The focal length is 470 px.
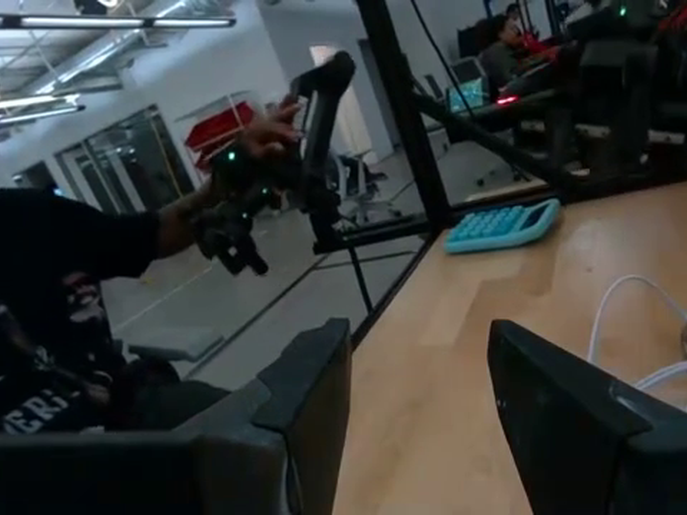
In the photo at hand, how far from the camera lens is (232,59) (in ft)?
15.056

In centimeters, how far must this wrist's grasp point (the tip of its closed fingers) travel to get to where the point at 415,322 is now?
42.4

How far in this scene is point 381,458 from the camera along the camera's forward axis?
0.346 m

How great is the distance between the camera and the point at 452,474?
308 millimetres

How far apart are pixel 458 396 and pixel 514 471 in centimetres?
9.2

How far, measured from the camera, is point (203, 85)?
15.117 feet

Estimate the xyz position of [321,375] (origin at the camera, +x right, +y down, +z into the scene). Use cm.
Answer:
(-0.4, 1.9, 7.8)

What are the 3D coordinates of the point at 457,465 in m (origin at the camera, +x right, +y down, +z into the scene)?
(0.077, 0.141, 0.313)

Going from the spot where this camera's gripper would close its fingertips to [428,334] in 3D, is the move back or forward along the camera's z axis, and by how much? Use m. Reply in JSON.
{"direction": "forward", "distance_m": 0.382}

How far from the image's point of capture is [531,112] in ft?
1.758

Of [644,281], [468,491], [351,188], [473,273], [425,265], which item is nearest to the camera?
[468,491]

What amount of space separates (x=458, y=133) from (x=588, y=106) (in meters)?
0.266

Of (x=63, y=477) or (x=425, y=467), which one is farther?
(x=425, y=467)

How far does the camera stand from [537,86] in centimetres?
53.4

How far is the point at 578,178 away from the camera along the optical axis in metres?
0.694

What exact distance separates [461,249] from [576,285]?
201 millimetres

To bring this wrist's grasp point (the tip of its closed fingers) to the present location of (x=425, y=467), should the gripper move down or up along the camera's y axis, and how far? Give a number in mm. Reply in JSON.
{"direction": "down", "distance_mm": 126}

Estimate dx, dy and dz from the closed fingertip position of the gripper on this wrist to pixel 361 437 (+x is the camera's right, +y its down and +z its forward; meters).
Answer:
(-0.004, 0.125, 0.270)

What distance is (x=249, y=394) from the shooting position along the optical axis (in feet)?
0.236

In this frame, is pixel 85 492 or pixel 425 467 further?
pixel 425 467

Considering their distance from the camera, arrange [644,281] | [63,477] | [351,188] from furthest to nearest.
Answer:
[351,188]
[644,281]
[63,477]

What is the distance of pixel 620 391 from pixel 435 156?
726 mm

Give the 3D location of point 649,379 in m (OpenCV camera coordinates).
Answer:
(0.208, 0.083, 0.304)

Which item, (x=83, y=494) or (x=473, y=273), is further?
(x=473, y=273)

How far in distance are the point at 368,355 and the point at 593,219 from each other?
1.182ft

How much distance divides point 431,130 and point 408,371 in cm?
44.3

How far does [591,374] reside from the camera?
0.075m
